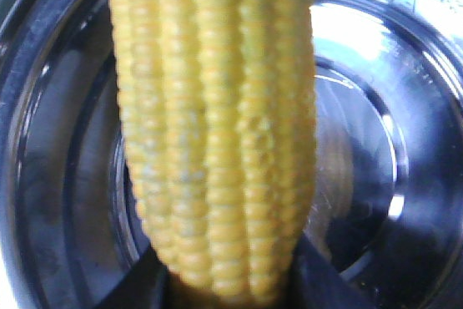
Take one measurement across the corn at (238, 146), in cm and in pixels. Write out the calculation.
Actual size ≈ 3.9 cm
Edges: (125, 150), (315, 144)
Size in the image = √((315 − 125)² + (150 − 144)²) = 190 px
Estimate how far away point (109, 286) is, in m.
0.206
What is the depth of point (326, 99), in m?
0.225
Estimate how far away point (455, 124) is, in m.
0.178
